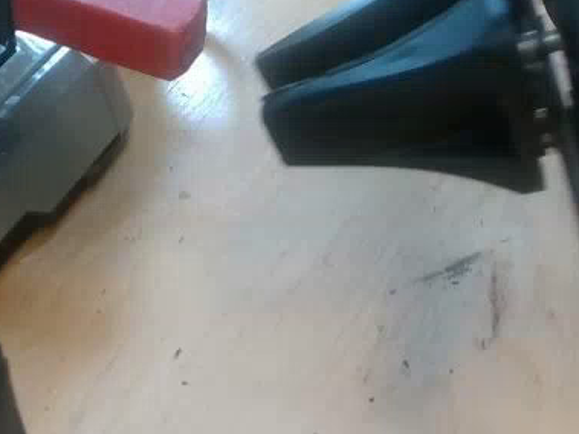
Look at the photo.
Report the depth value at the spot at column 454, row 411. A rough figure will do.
33 centimeters, roughly.

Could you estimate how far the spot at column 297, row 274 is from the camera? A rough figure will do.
38 centimeters or so.

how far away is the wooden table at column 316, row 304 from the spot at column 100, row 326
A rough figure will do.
Looks like 8 centimeters.

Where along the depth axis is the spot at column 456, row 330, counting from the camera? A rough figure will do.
Approximately 36 centimeters.

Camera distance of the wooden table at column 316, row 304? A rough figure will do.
Estimated at 37 centimeters.

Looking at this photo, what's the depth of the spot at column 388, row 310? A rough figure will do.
Depth: 37 centimeters.

